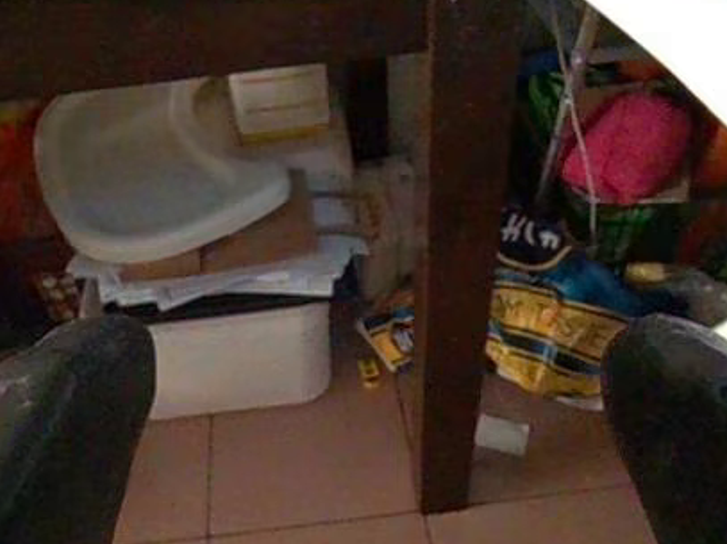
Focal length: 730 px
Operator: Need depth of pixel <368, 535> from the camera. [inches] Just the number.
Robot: 34.1
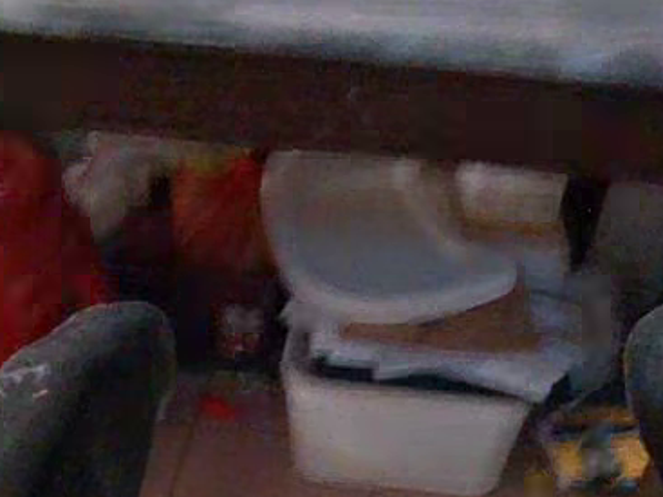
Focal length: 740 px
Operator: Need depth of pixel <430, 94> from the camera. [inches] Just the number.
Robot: 17.7
